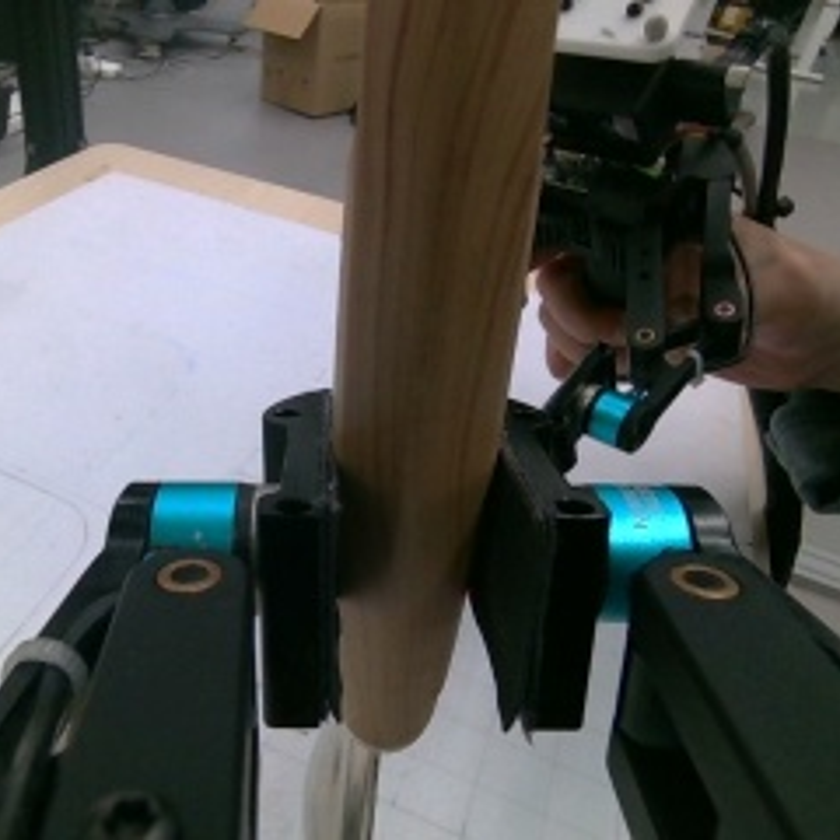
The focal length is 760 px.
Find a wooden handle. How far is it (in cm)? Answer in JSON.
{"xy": [456, 78], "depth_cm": 6.8}
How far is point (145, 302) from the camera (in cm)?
47.8
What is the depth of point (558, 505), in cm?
7.7
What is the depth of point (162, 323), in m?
0.461
